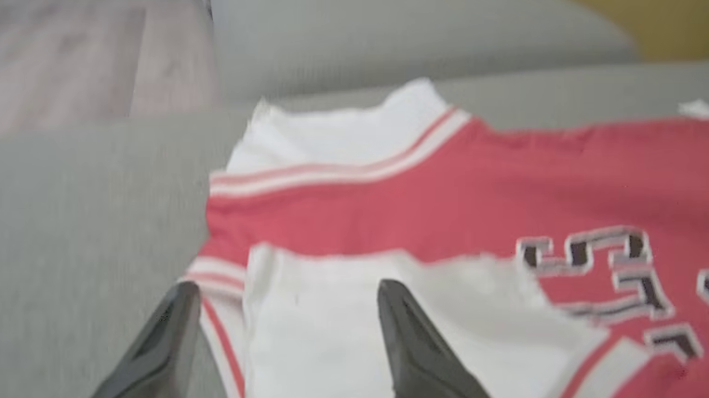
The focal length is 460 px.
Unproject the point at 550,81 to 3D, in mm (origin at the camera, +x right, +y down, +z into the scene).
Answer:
(165, -99, 430)

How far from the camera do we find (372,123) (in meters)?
0.310

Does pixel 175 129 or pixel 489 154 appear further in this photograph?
pixel 175 129

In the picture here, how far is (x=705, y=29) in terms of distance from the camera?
700mm

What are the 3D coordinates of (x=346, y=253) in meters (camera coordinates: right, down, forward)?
(-0.004, 0.025, 0.205)

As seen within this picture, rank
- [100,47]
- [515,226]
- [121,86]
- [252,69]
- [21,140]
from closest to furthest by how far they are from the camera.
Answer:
[515,226] → [21,140] → [252,69] → [121,86] → [100,47]

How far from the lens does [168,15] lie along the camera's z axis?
6.340 feet

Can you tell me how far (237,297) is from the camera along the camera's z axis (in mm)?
186

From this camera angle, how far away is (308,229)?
21.8 cm

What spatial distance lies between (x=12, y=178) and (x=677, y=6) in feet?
2.774

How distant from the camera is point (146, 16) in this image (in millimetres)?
1903

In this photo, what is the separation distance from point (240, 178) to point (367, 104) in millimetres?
157

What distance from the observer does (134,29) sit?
1.754 m

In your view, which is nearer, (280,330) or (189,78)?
(280,330)

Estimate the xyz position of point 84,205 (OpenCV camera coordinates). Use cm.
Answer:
(-15.3, 0.3, 24.0)

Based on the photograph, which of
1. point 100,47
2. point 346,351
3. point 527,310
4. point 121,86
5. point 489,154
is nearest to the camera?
point 346,351

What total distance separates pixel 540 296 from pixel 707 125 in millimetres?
227

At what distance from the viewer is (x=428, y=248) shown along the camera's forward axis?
0.214 metres

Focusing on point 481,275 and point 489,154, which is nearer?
point 481,275

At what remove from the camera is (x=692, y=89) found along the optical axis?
0.430 metres

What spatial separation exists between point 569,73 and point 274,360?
399mm

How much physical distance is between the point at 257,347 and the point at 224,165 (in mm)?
142

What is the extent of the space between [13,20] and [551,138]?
231.9 cm
